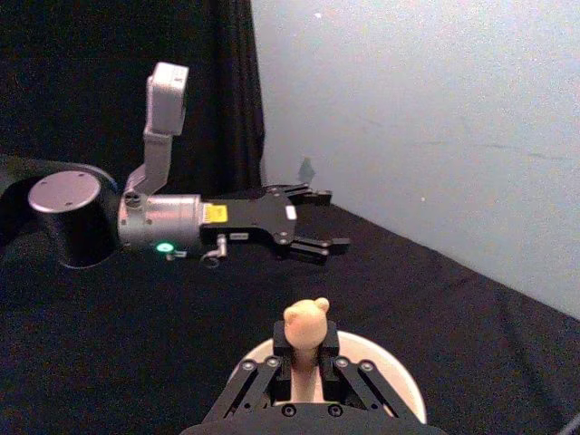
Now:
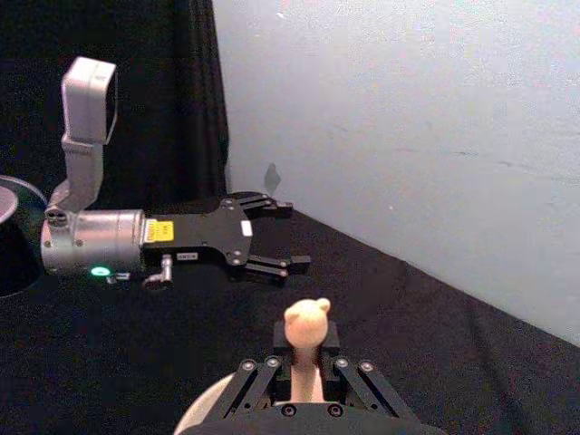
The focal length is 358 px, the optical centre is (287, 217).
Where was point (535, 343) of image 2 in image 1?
[565, 329]
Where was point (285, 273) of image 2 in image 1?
[326, 252]
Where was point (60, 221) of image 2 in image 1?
[134, 202]
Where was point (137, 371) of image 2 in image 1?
[192, 338]
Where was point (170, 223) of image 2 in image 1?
[224, 207]
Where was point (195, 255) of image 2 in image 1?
[246, 235]
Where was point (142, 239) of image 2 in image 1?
[201, 220]
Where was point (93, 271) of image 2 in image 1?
[159, 247]
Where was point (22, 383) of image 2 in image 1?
[97, 343]
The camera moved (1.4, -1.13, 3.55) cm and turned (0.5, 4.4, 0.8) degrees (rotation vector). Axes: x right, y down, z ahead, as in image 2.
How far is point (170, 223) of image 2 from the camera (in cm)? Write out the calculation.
Match in image 1: (224, 207)
Lens distortion: small
With the camera's turn undone = (224, 207) rotated by (-0.5, -4.4, -0.8) degrees = (195, 211)
Shift in x = 195 − 170 = 25 px
Pixels from centre = 195 − 287 = -92 px
Depth = (focal length × move right − pixels from centre × move ahead) / shift = (358 × 1.4 − (-92) × 3.55) / 25 = (501.2 − (-326.6)) / 25 = 827.8 / 25 = 33.1 cm
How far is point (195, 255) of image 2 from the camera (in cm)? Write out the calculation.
Match in image 1: (246, 235)
Lens distortion: small
With the camera's turn undone = (246, 235) rotated by (-0.5, -4.4, -0.8) degrees = (218, 239)
Shift in x = 218 − 195 = 23 px
Pixels from centre = 218 − 287 = -69 px
Depth = (focal length × move right − pixels from centre × move ahead) / shift = (358 × 1.4 − (-69) × 3.55) / 23 = (501.2 − (-244.95)) / 23 = 746.15 / 23 = 32.4 cm
